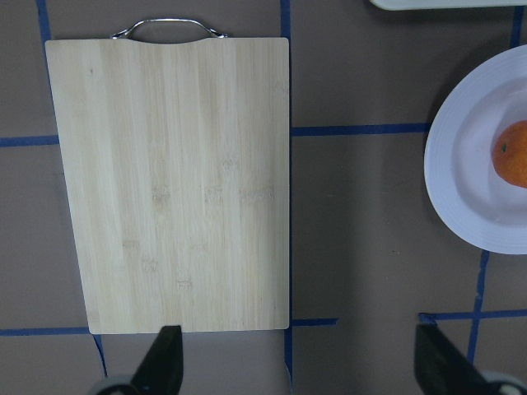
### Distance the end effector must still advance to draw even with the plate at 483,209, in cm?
27.2cm

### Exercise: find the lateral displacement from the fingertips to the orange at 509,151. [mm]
right 244mm

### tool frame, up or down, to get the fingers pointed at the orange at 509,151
up

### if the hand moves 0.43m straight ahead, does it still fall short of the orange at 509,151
no

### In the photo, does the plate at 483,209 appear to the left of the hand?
no

